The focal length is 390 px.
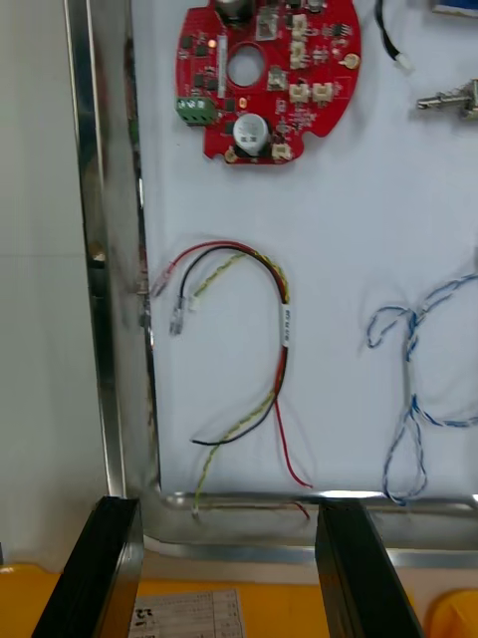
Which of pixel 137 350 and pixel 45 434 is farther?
pixel 45 434

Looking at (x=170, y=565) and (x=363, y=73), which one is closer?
(x=363, y=73)

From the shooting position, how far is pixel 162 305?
0.224 metres

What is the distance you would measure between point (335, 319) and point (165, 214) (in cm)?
10.9

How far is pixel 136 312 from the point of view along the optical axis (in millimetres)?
215

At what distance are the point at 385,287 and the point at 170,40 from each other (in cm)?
16.9

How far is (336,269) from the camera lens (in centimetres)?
21.4

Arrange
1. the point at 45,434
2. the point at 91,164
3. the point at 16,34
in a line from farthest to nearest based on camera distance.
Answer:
the point at 45,434
the point at 16,34
the point at 91,164

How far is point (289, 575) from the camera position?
265mm

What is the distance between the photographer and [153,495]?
0.239m

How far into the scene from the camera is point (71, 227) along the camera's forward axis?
0.726 ft

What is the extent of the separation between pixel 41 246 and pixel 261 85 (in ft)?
0.484

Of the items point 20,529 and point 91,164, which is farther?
point 20,529

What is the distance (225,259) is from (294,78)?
0.306ft

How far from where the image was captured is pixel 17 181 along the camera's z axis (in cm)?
21.8

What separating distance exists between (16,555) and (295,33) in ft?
1.193

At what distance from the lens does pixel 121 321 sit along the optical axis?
0.204m

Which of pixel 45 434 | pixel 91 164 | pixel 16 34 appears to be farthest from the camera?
pixel 45 434

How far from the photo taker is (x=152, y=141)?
0.206 m

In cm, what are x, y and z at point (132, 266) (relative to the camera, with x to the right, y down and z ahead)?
(-5.2, -2.8, 20.9)

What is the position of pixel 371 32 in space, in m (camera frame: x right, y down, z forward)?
(0.069, -0.139, 0.189)

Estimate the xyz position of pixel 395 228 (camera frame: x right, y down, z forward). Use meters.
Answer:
(0.088, -0.048, 0.208)

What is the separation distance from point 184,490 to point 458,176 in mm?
239
